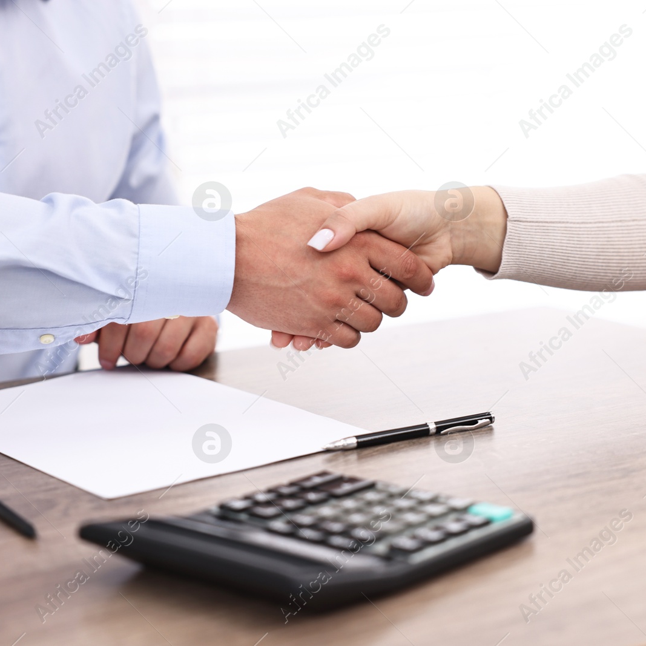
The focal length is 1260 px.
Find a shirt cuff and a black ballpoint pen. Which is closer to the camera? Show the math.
Shirt cuff: at (183, 263), depth ≈ 84.8 cm
Black ballpoint pen: at (414, 432), depth ≈ 73.8 cm
Depths: 73.8 < 84.8
Closer: black ballpoint pen
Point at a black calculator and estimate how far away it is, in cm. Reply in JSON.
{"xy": [320, 540], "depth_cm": 56.4}
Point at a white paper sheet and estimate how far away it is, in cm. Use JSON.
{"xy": [138, 428], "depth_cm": 77.0}
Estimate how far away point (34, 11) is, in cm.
108.4
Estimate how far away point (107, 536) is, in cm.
57.0
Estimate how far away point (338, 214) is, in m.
0.940
